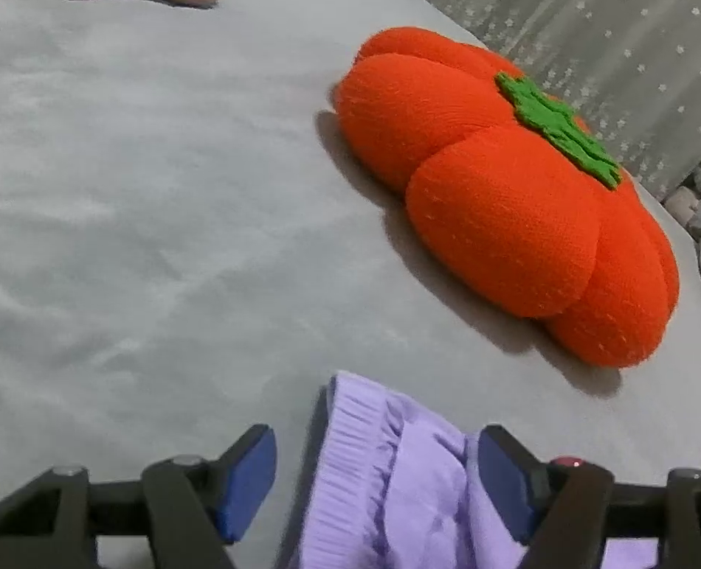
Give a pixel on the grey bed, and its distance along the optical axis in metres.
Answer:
(86,169), 0.249 metres

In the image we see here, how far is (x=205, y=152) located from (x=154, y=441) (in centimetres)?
18.8

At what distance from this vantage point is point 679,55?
1785 mm

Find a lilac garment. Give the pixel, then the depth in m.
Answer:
[418,508], 0.210 m

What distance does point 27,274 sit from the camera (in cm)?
19.4

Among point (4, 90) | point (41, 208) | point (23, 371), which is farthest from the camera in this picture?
point (4, 90)

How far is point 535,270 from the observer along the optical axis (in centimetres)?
33.8

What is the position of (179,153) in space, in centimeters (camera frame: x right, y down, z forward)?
(-9.8, -7.5, 29.9)

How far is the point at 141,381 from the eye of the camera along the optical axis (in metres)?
0.195

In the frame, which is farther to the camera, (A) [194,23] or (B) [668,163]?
(B) [668,163]

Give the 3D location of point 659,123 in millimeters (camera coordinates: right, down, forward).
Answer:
(1256, -675, 1941)

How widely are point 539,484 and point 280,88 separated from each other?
0.398 metres

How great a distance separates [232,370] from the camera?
225 mm

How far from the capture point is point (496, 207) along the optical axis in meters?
0.331

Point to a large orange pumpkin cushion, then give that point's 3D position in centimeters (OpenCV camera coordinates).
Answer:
(514,214), at (10.2, -4.4, 33.2)

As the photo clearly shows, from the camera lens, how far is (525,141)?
377 mm

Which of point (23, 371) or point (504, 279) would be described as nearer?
point (23, 371)

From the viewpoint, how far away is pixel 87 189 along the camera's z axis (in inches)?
9.52

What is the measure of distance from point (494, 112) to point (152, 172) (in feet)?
0.813

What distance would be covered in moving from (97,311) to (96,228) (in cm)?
4.7
